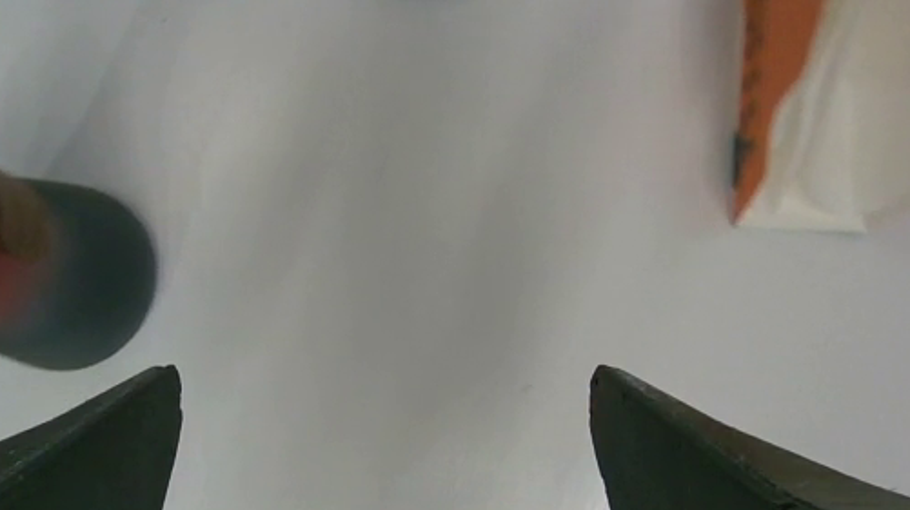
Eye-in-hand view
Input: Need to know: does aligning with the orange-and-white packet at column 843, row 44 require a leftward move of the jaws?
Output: no
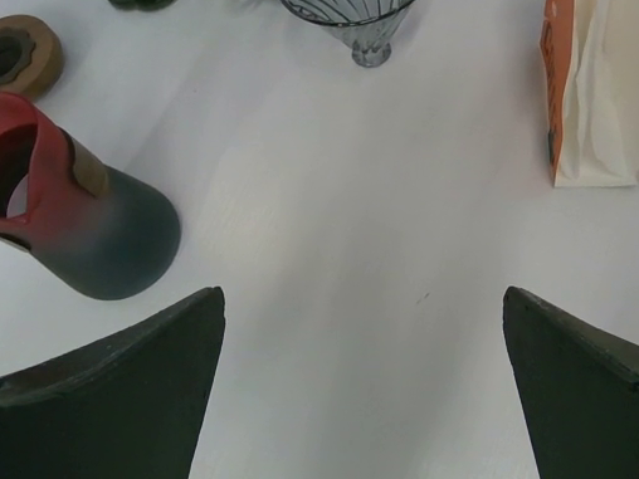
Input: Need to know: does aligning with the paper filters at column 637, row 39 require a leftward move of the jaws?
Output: no
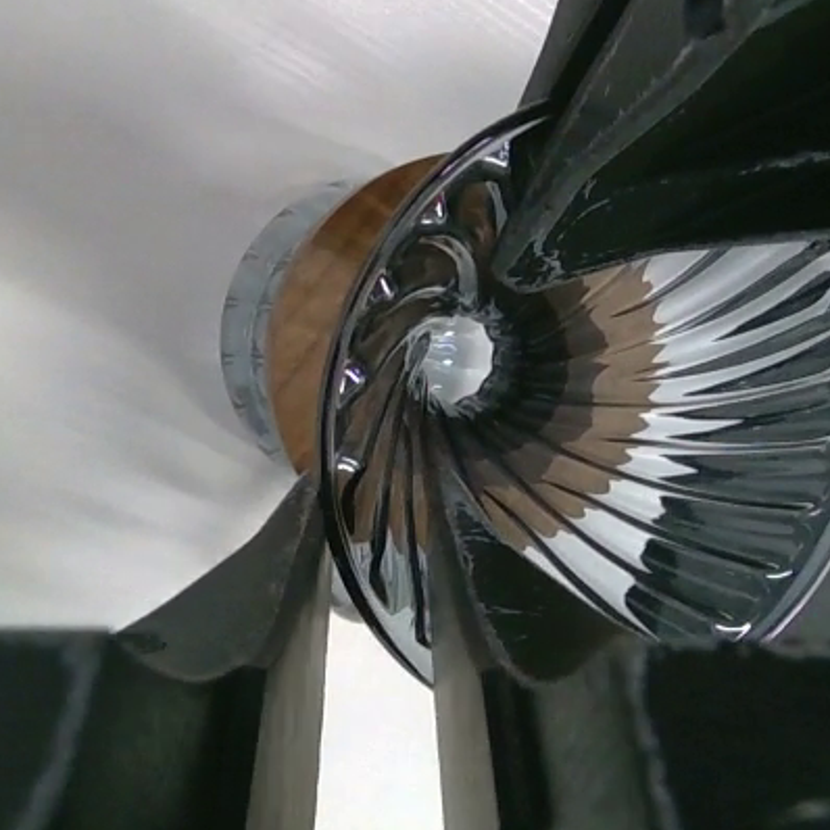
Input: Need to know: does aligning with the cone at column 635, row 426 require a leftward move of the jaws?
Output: no
